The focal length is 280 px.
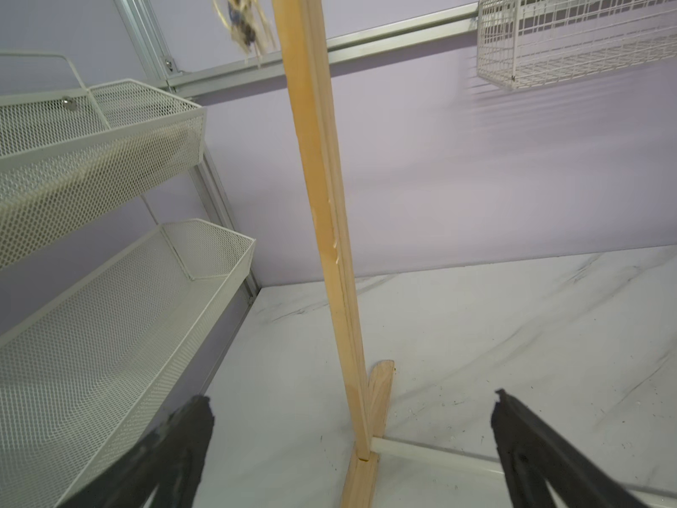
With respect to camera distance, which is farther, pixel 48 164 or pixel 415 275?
pixel 415 275

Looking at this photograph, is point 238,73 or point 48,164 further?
point 238,73

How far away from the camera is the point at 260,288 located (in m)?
0.715

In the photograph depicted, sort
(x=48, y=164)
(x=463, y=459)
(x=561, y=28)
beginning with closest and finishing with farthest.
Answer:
(x=48, y=164), (x=463, y=459), (x=561, y=28)

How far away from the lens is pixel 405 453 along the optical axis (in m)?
0.303

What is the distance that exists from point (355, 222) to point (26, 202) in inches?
17.95

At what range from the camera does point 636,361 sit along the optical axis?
12.95 inches

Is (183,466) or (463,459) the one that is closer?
(183,466)

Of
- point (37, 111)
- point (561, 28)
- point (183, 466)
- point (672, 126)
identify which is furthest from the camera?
point (672, 126)

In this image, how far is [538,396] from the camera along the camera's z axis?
12.93 inches

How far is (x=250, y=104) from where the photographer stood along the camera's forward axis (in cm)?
50.5

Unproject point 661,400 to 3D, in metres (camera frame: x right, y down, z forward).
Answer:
(0.357, 0.151, 0.291)

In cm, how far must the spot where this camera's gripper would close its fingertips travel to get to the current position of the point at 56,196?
24.8

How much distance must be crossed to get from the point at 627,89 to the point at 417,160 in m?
0.316

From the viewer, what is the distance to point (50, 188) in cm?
20.4

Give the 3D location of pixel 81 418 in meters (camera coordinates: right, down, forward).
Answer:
(-0.258, 0.155, 0.307)

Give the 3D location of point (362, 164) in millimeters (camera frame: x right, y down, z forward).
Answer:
(47, -155, 522)

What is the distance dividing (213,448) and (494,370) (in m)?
0.384

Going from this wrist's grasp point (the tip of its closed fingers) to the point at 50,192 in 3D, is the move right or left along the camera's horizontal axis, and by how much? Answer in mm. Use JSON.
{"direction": "left", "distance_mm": 201}

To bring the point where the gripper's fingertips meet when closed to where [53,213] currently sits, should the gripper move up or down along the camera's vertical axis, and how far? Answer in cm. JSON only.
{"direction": "up", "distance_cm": 7.6}

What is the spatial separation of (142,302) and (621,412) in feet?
1.942

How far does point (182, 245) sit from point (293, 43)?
15.83 inches

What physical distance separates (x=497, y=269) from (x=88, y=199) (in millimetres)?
580

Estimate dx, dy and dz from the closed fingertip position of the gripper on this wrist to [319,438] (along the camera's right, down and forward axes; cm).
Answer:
(-2.9, 16.6, 26.4)

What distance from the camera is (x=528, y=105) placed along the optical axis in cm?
42.4

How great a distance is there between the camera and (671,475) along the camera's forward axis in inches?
9.62

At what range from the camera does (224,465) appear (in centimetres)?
36.4
